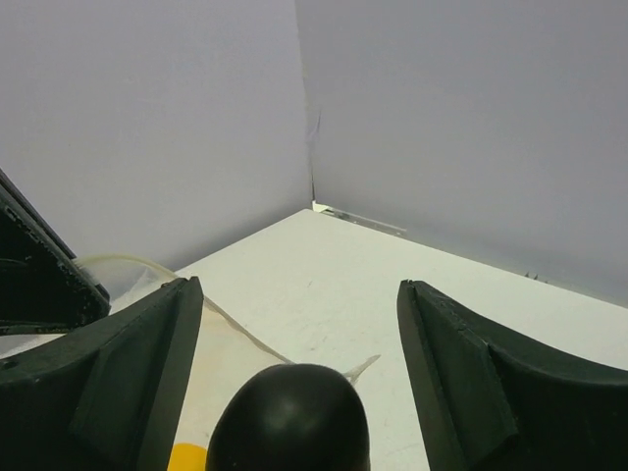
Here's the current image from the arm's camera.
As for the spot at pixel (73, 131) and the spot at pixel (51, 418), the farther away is the spot at pixel (73, 131).
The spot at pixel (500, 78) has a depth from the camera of 543 mm.
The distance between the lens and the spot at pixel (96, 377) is 75 mm.
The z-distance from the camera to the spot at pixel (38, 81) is 488 mm.
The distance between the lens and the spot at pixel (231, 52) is 660 mm.
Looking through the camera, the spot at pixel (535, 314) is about 509 mm away.
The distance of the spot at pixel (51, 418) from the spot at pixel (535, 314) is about 544 mm.
